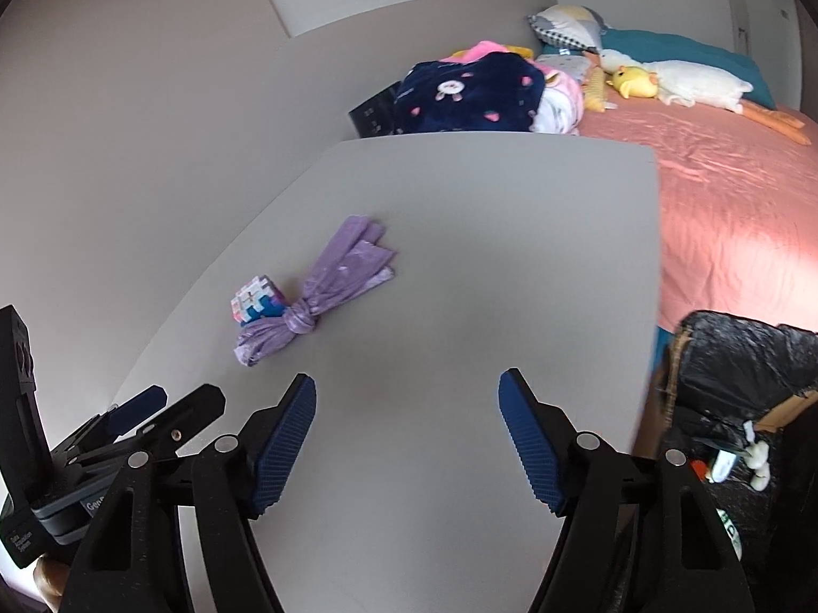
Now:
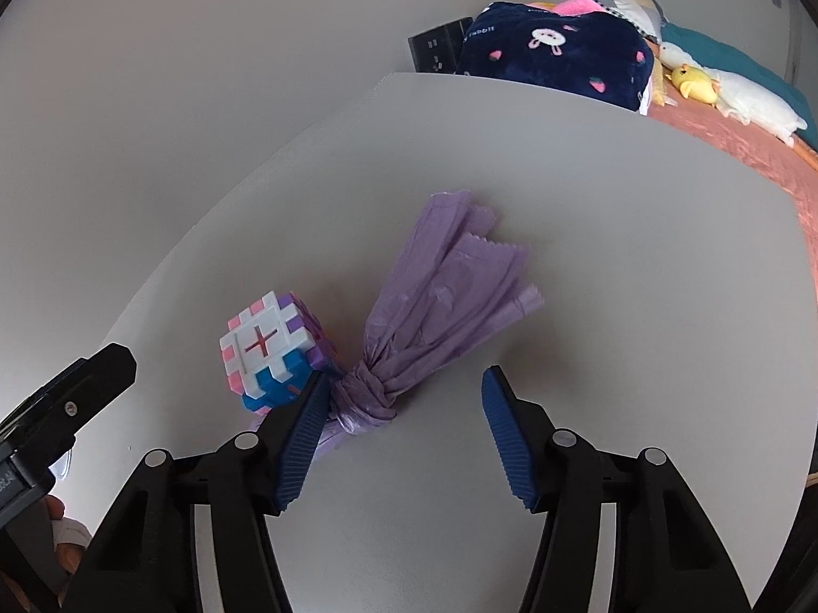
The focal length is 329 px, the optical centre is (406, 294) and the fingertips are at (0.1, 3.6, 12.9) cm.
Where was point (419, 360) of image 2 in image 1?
[329, 299]
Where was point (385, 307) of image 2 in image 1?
[314, 273]
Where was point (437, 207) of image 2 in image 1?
[350, 223]
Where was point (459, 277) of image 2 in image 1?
[354, 262]
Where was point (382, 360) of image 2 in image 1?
[311, 297]
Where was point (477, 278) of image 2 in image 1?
[363, 263]
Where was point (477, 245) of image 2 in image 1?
[367, 247]
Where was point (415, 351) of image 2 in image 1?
[327, 295]
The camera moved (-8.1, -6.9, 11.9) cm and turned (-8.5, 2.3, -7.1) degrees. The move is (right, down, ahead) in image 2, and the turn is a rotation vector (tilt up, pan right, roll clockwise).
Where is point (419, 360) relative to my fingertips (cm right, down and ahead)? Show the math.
Same point in image 1: (329, 299)
Lens distortion: small
Corrected for the turn = (329, 299) rotated by (8.5, -2.3, 7.1) degrees = (317, 239)
Shift in y = 239 - 360 = -121 px
Pixels from centre = 239 - 294 = -55 px
Depth = (focal length × move down - pixels from centre × move ahead) / shift = (329 × (-6.9) - (-55) × 11.9) / (-121) = (-2270.1 - (-654.5)) / (-121) = -1615.6 / (-121) = 13.4 cm
Right of the camera = (x - centre x) × depth / focal length = (419 - 406) × 13.4 / 329 = 0.5 cm
Down from the camera = (y - centre y) × depth / focal length = (360 - 294) × 13.4 / 329 = 2.7 cm
Offset = (right, down, depth) - fingertips = (0.5, 2.7, 13.4) - (0.1, 3.6, 12.9) = (0.4, -0.9, 0.5) cm
Between the fingers? maybe
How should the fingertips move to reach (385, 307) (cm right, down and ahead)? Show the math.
Same point in image 1: (314, 273)
Lens distortion: small
Corrected for the turn = (314, 273) rotated by (8.5, -2.3, 7.1) degrees = (304, 210)
Shift in y = 210 - 307 = -97 px
Pixels from centre = 210 - 294 = -84 px
Depth = (focal length × move down - pixels from centre × move ahead) / shift = (329 × (-6.9) - (-84) × 11.9) / (-97) = (-2270.1 - (-999.6)) / (-97) = -1270.5 / (-97) = 13.1 cm
Right of the camera = (x - centre x) × depth / focal length = (385 - 406) × 13.1 / 329 = -0.8 cm
Down from the camera = (y - centre y) × depth / focal length = (307 - 294) × 13.1 / 329 = 0.5 cm
Offset = (right, down, depth) - fingertips = (-0.8, 0.5, 13.1) - (0.1, 3.6, 12.9) = (-0.9, -3.1, 0.2) cm
Between the fingers? no
